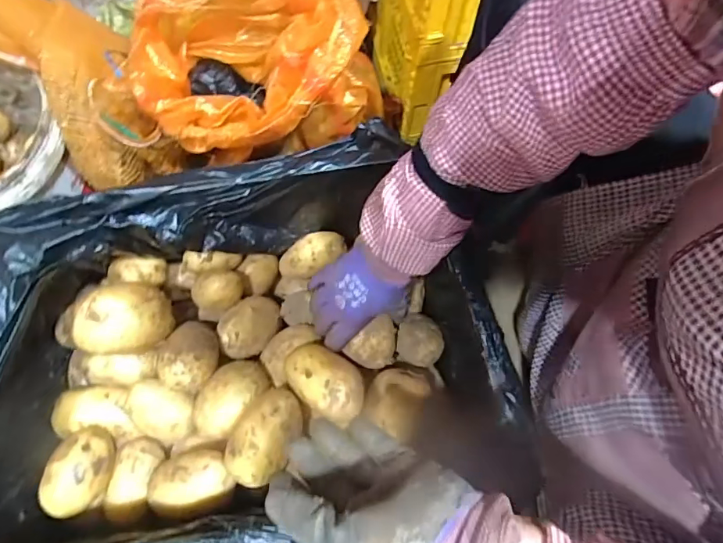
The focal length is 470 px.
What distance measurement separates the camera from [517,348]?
0.740 meters

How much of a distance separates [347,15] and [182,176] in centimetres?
24.6

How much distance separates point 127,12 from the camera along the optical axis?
0.760 m

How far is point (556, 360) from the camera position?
0.528 m

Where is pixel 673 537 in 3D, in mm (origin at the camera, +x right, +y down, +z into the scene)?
(205, 175, 348)

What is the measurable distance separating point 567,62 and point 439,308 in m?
0.365

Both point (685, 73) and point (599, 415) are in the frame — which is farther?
point (599, 415)

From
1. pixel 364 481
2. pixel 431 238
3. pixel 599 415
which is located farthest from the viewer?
pixel 431 238

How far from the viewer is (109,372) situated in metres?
0.554

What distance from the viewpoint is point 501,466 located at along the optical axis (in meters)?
0.553

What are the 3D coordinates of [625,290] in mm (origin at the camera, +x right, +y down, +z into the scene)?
(207, 14, 396)

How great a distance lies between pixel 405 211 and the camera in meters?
0.424

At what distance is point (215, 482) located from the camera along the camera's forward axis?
498 mm

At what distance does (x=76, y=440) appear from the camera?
0.509 metres

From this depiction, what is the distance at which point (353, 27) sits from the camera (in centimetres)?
48.0

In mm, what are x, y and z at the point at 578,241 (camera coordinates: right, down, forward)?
(201, -30, 462)

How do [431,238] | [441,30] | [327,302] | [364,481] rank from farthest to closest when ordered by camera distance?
[441,30]
[327,302]
[431,238]
[364,481]

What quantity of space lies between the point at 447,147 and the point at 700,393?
206 mm

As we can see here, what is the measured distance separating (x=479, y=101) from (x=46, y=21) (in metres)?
0.637

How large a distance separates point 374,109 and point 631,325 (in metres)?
0.396

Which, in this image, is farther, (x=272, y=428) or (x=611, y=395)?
(x=272, y=428)

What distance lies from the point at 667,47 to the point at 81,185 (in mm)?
688

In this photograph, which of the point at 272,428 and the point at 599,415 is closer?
the point at 599,415
